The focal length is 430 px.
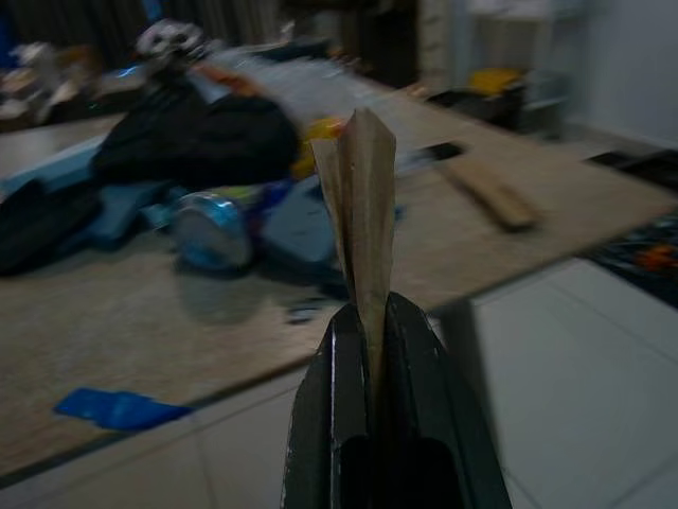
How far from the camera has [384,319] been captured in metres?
0.10

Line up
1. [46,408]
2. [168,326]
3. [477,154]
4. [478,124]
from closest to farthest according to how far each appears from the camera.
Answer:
[46,408] < [168,326] < [477,154] < [478,124]

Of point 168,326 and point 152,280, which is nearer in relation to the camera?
point 168,326

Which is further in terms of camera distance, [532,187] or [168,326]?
[532,187]

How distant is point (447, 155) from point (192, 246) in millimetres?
271

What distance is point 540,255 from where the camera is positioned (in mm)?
302

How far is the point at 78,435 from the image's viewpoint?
0.692 feet

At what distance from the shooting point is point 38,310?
0.966 feet

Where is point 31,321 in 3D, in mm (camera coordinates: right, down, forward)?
(-200, 49, 284)

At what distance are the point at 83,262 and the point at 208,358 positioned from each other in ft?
0.54

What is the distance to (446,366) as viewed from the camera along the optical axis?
0.08m

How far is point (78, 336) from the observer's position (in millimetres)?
268

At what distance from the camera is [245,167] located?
353mm

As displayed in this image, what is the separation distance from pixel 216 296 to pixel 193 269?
0.04 metres

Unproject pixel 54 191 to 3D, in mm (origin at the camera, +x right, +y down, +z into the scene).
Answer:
(-256, -50, 393)

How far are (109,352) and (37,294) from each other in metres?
0.10

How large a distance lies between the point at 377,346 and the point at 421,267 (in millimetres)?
220

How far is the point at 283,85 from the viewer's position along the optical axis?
1.570 feet

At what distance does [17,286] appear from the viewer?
0.32 meters

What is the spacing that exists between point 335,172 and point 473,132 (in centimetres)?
40.7

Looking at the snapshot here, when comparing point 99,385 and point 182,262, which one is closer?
point 99,385

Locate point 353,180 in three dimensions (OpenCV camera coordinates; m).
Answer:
(0.004, -0.017, 0.114)

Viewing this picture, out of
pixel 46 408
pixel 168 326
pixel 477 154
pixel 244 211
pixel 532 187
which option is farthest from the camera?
pixel 477 154
